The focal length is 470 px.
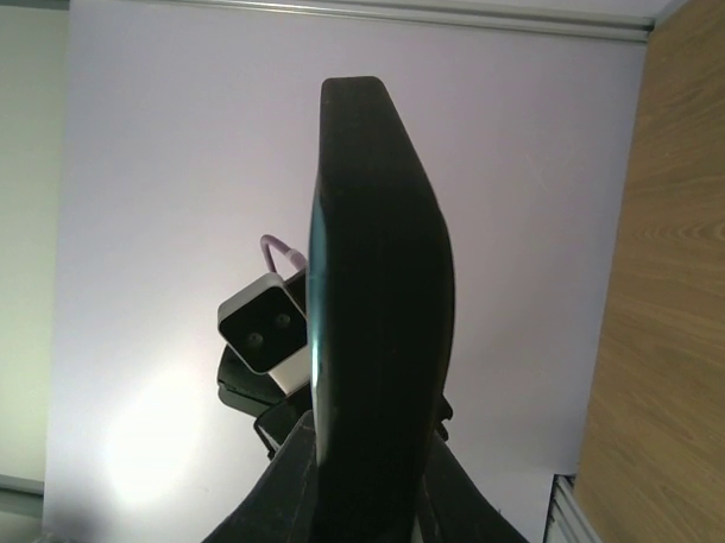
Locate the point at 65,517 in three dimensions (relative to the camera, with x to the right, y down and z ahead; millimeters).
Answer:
(-565, 469, 873)

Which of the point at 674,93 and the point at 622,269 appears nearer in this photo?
the point at 674,93

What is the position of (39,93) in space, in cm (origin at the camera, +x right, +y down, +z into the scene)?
(-57.1, -31.6, 81.5)

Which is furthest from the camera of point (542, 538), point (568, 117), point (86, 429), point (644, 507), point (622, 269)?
point (86, 429)

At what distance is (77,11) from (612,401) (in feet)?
3.443

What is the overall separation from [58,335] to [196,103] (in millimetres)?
489

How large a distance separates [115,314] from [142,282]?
0.078 meters

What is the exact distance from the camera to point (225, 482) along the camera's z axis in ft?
2.729

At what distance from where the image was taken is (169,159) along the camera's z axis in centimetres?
79.5

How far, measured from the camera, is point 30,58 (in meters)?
0.812

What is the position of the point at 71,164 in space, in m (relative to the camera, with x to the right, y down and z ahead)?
(-0.513, -0.189, 0.814)

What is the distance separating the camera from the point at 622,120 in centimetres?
72.1

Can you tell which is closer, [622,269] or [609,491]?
[609,491]

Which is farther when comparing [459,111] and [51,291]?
[51,291]

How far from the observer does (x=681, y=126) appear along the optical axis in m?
0.549

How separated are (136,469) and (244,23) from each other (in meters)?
0.812

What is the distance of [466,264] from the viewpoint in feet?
2.509

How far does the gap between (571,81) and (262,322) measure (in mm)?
689

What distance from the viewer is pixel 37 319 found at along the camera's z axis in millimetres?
847

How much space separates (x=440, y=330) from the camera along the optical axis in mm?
50

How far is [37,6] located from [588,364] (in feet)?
3.680

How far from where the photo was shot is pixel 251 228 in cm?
79.1

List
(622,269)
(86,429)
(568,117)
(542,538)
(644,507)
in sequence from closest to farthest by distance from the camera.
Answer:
(644,507)
(622,269)
(568,117)
(542,538)
(86,429)
